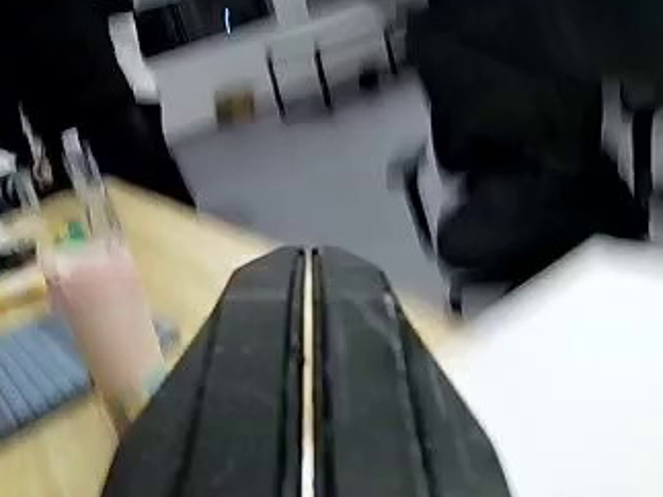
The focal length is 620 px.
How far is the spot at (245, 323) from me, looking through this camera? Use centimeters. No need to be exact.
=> 7 centimeters
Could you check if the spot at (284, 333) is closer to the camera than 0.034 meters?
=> no
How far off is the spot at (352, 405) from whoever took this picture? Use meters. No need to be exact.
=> 0.06 meters
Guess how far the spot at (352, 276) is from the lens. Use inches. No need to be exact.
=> 3 inches
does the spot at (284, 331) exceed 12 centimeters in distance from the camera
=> no
